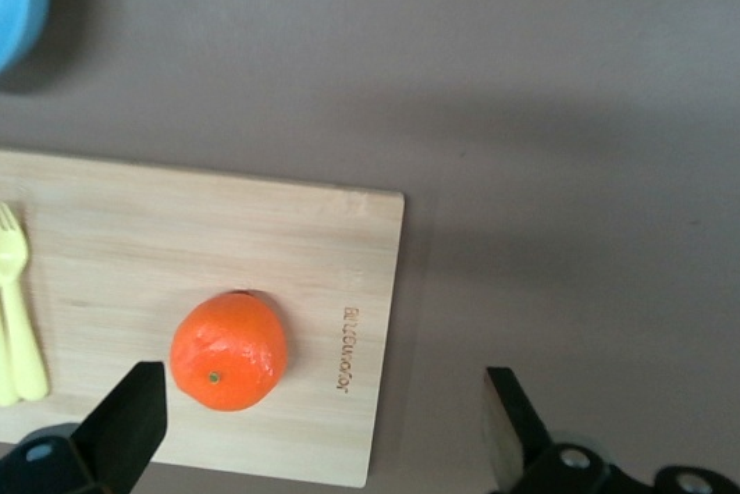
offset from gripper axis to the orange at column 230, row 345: 0.07 m to the left, 0.05 m down.
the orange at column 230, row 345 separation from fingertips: 0.19 m.
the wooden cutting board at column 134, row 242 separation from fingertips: 0.26 m.
